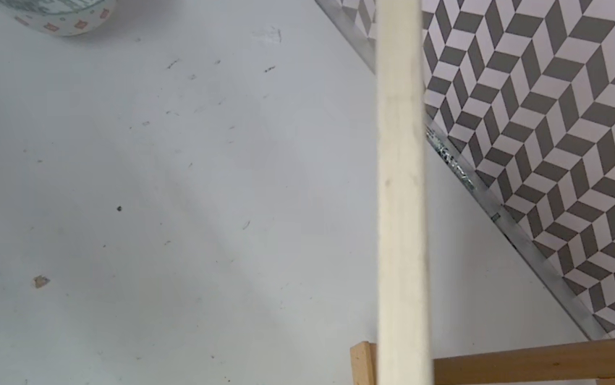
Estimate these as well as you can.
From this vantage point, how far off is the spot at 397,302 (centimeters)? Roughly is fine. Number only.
7
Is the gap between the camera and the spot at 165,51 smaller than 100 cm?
yep
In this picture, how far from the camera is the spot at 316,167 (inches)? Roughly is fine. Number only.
21
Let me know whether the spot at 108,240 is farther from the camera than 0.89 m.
nope
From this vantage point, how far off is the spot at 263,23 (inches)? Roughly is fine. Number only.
24
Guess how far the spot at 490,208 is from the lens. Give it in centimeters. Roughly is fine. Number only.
53
